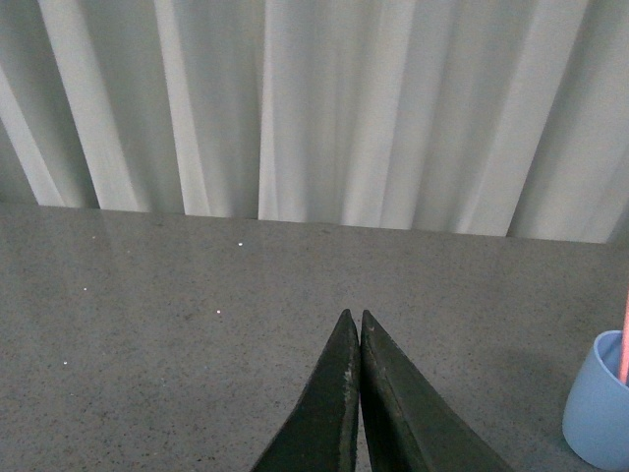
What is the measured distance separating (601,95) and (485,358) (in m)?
0.397

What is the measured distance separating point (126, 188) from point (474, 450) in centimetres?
72.6

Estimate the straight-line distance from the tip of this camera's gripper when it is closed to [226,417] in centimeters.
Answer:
31.2

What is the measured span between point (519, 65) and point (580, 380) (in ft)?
1.293

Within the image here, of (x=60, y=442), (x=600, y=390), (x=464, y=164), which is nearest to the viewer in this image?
(x=600, y=390)

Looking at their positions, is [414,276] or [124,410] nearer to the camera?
[124,410]

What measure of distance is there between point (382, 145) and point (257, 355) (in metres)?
0.353

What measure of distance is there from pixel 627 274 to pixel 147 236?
74.1 cm

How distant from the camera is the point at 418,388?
71 millimetres

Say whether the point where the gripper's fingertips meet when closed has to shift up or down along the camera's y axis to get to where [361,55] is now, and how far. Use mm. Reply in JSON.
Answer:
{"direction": "up", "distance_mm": 281}

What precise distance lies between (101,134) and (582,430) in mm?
718

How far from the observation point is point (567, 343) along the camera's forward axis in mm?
455

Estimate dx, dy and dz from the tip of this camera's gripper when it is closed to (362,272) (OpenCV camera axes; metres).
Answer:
(0.060, 0.023, 0.463)

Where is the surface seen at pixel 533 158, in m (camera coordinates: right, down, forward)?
(0.343, -0.130, 0.609)

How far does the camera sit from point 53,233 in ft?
2.116

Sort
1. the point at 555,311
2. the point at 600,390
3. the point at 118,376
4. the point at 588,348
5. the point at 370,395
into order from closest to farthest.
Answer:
1. the point at 370,395
2. the point at 600,390
3. the point at 118,376
4. the point at 588,348
5. the point at 555,311

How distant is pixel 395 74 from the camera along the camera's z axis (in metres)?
0.528

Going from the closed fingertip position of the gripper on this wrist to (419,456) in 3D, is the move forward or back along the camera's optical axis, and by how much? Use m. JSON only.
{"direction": "back", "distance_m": 0.044}

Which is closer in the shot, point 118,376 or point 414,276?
point 118,376

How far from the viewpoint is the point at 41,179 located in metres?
0.681

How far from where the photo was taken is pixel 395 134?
0.586 m

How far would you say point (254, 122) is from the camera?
0.627m

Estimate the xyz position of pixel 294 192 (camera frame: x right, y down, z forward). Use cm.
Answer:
(-3.3, -8.3, 66.1)

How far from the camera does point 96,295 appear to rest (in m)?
0.510

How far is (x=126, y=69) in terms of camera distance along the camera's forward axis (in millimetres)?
586

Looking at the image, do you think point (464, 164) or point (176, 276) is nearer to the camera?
point (176, 276)

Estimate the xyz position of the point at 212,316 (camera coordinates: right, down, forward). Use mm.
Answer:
(-124, 91, 481)
